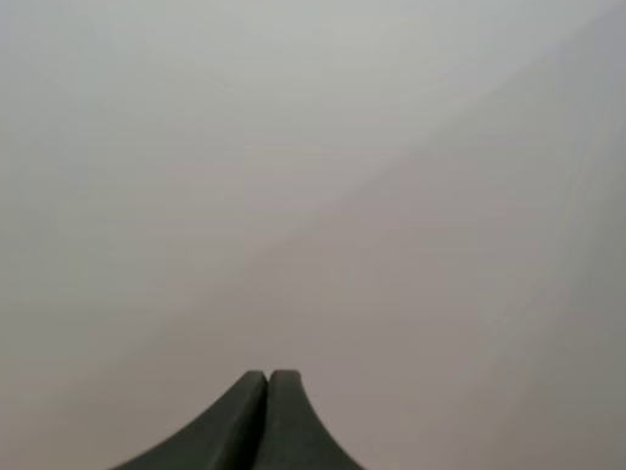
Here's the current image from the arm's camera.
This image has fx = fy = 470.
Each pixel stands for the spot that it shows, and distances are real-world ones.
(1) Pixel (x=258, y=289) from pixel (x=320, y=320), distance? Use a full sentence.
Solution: distance from pixel (x=258, y=289) to pixel (x=320, y=320) is roughly 7.4 cm
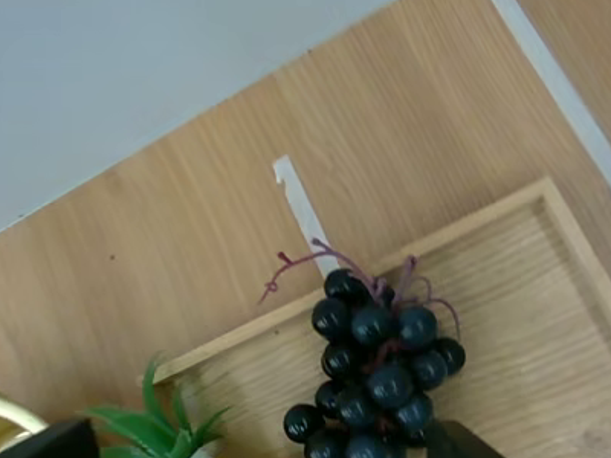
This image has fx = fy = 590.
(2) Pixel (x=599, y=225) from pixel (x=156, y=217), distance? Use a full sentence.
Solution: distance from pixel (x=599, y=225) to pixel (x=156, y=217) is roughly 26.9 cm
